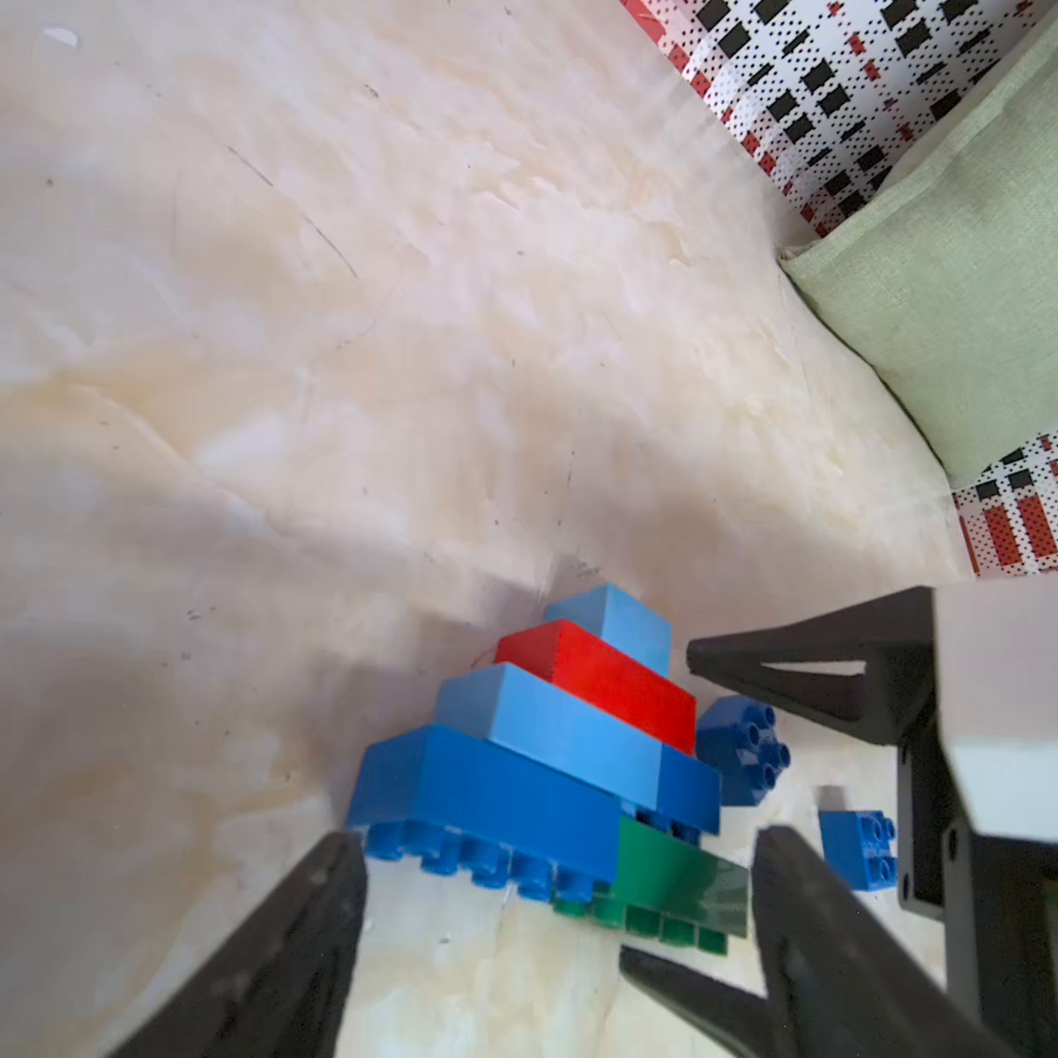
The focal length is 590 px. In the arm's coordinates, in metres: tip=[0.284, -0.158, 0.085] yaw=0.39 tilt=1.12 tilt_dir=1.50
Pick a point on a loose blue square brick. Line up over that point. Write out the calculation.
Loose blue square brick: pixel (740, 746)
Where the gripper would land: (406, 857)
Gap right in the picture ~ 0.139 m
Gap up in the picture ~ 0.034 m
Picture right, in the arm's axes = (cos(yaw), sin(yaw)) = (cos(0.39), sin(0.39)) = (0.925, 0.380)
Picture up, in the arm's axes = (-sin(yaw), cos(yaw)) = (-0.380, 0.925)
Move = gap right * picture right + gap up * picture up = 0.139 * (0.925, 0.380) + 0.034 * (-0.380, 0.925) = (0.116, 0.084) m
Goal = tip + move = (0.284, -0.158) + (0.116, 0.084) = (0.400, -0.074) m
Length of the move = sqrt(0.116**2 + 0.084**2) = 0.143 m
Already lined up (within 0.02 m)? 0.143 >= 0.02, so no
